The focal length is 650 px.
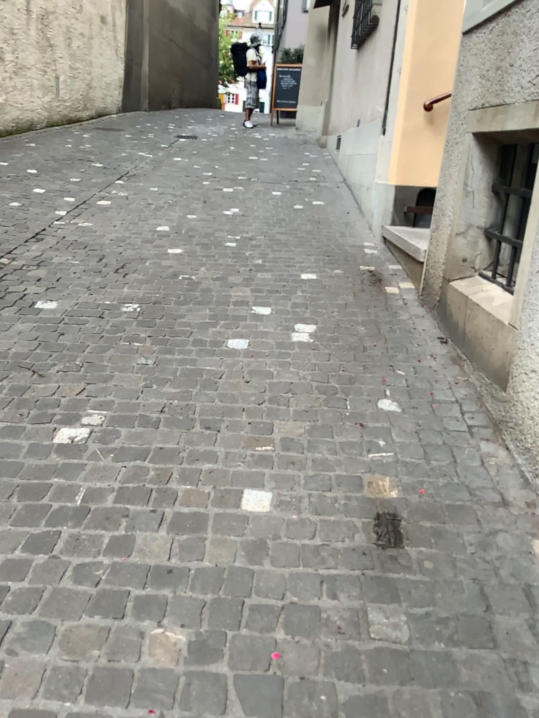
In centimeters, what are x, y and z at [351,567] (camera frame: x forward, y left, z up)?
(174, -22, -55)

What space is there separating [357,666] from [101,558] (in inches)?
28.1

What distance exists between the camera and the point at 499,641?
1540mm

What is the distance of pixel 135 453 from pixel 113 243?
8.96 ft

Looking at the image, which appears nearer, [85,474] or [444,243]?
[85,474]

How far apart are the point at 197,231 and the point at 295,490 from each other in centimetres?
329

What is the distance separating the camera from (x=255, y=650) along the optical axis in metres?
1.48

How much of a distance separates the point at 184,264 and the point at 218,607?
289 centimetres

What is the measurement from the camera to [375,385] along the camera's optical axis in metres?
2.73

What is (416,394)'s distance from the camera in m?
2.67

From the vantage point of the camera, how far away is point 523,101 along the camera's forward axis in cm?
237

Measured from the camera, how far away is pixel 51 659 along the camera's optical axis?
1434 mm

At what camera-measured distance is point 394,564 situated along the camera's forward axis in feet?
5.77

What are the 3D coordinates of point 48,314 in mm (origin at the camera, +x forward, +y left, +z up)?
(3345, 1135, 230)

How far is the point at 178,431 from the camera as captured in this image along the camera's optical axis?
2.34 meters

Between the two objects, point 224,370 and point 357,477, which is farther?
point 224,370

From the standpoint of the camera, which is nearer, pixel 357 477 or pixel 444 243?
pixel 357 477

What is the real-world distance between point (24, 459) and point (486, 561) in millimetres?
1460

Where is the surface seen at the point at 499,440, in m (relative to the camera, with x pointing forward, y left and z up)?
(2.35, -0.82, -0.29)

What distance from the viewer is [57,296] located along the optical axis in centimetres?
361

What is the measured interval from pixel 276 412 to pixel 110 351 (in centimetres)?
90

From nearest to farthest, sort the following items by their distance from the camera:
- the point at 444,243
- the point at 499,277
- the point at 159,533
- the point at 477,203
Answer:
the point at 159,533 < the point at 499,277 < the point at 477,203 < the point at 444,243

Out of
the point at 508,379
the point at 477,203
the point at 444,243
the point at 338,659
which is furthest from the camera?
the point at 444,243
